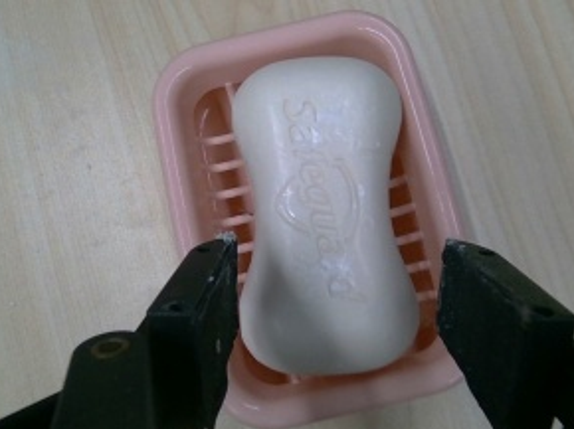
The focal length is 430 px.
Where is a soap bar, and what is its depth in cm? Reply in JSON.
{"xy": [327, 305], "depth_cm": 11.2}
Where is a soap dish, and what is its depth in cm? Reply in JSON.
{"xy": [274, 400], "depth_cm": 12.5}
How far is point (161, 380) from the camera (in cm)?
7.0
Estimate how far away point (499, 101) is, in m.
0.165
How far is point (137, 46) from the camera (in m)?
0.173
